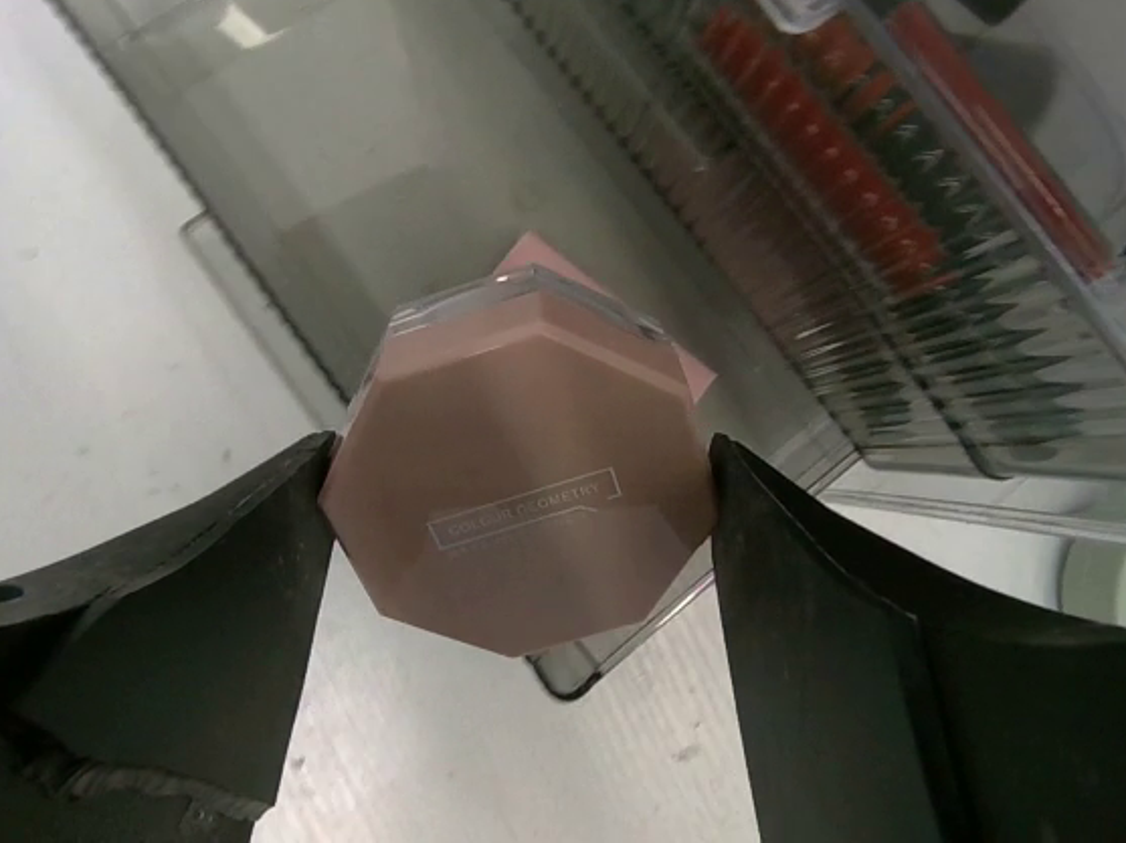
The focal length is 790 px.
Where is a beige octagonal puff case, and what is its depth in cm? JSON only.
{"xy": [520, 500], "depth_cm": 12.7}
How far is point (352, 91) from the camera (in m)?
0.26
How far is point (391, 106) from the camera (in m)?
0.26
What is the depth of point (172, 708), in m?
0.08
